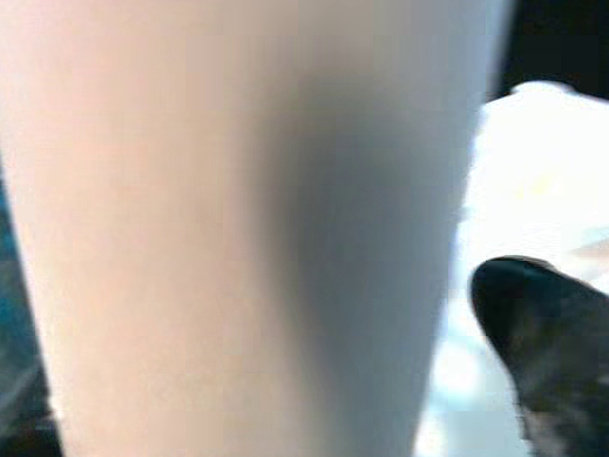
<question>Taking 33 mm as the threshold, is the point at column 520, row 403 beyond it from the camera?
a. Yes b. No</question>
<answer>a</answer>
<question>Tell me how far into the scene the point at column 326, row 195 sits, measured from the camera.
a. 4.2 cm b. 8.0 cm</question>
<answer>a</answer>
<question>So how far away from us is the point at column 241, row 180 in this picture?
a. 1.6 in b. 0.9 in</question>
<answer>a</answer>
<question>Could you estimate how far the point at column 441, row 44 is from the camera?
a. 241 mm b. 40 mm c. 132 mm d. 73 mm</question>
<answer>b</answer>
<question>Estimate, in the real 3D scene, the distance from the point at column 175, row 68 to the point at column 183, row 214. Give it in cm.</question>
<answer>1.2 cm</answer>
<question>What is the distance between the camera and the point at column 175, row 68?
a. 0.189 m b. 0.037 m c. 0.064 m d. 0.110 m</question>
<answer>b</answer>
